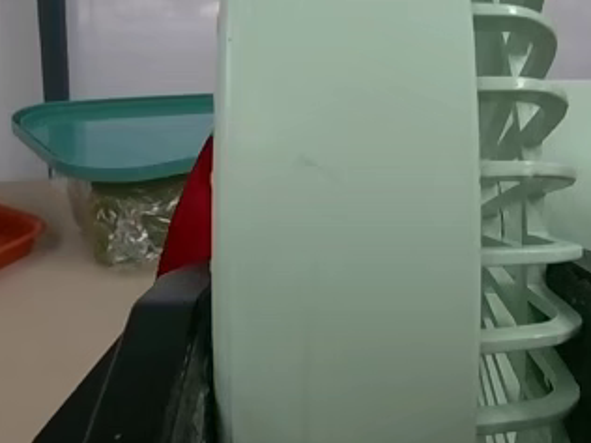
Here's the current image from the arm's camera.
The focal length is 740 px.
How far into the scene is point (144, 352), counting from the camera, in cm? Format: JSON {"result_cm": 7.0}
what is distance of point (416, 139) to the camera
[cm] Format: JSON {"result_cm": 6.6}
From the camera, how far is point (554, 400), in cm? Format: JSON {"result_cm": 7.5}
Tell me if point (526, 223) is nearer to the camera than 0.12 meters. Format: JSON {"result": true}
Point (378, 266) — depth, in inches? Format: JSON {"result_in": 2.5}
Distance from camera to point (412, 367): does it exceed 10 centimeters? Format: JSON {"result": false}
